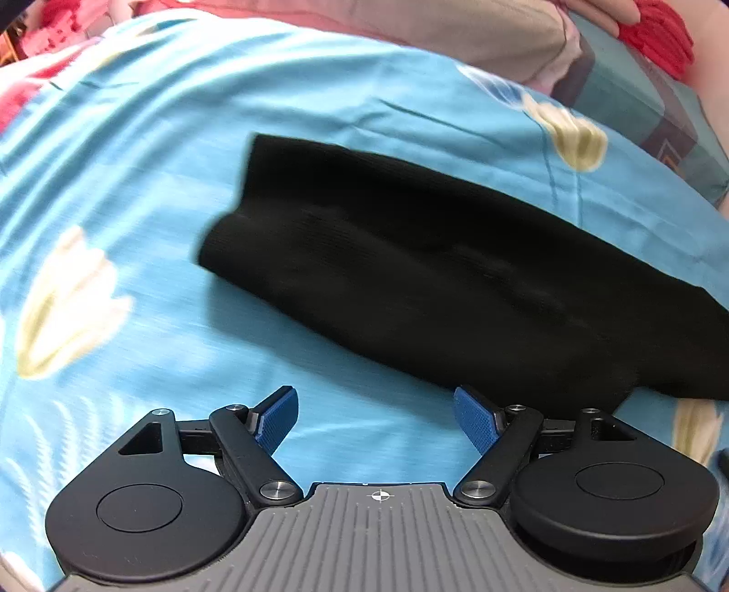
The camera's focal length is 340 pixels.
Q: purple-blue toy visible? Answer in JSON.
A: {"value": false}
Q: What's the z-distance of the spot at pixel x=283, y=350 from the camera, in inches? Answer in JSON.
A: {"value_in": 8.5}
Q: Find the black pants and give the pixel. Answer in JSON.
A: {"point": [455, 283]}
